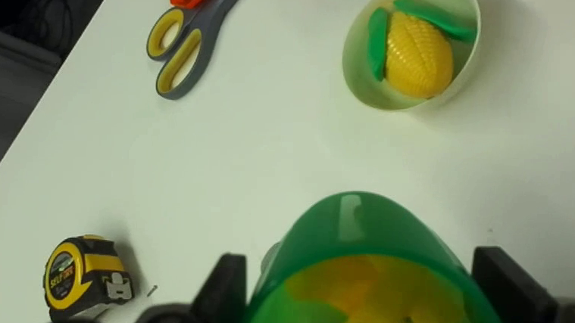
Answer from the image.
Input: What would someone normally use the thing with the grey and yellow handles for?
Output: Cutting things like paper
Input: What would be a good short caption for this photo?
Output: Gripper's view of a tabletop with assorted objects
Input: depth from camera for the tape measure located at (x=86, y=275)
Roughly is fine. Spell it out.
Output: Seventeen inches
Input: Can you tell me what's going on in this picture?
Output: A gripper holds a green cup-like object above a white table where a toy corn cob in a pale green cup, a pair of scissors and a tape measure are sitting.
Input: Could you check which is nearer to the camera, pixel (x=455, y=219) or pixel (x=235, y=241)?
Output: Pixel (x=455, y=219)
Input: Tell me how far into the scene the cup located at (x=354, y=224) sits, measured from the camera. Roughly is fine. Spell it out.
Output: Six inches
